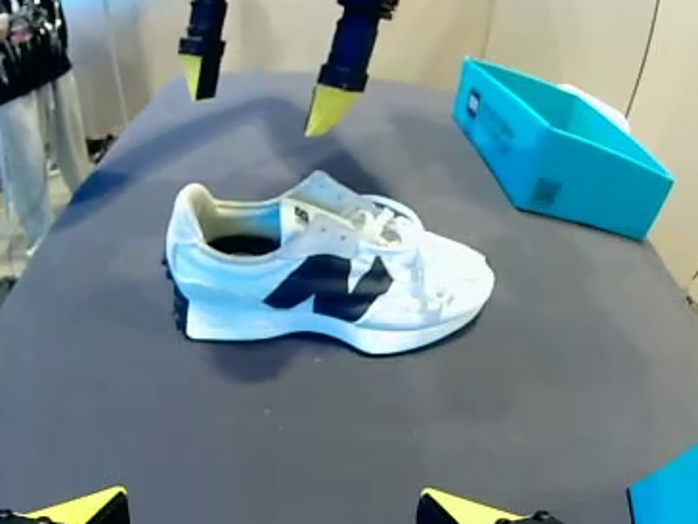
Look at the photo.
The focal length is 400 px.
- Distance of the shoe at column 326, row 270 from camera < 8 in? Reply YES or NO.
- NO.
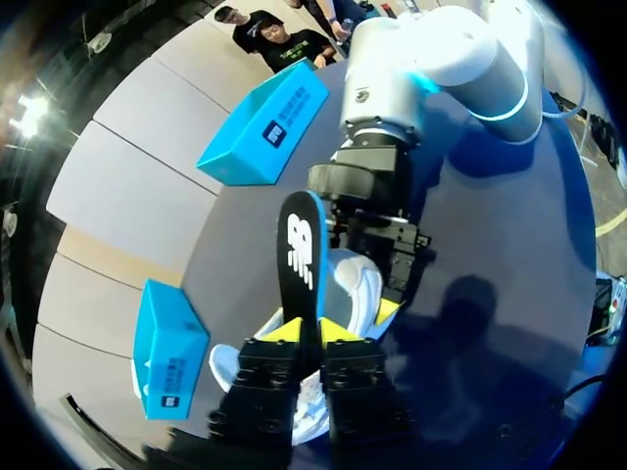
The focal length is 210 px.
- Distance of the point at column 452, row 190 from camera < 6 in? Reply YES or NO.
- NO.
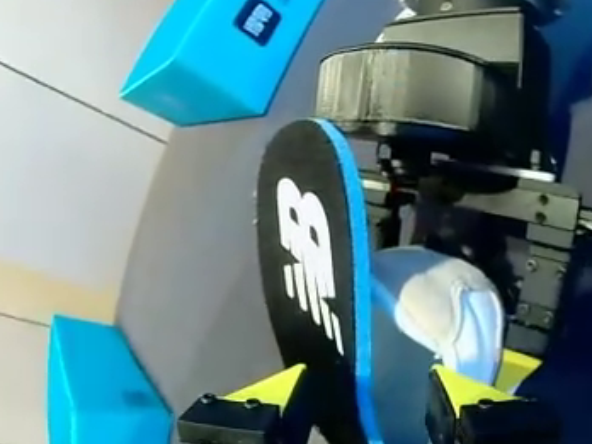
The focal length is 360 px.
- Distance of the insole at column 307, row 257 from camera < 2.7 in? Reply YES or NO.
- NO.
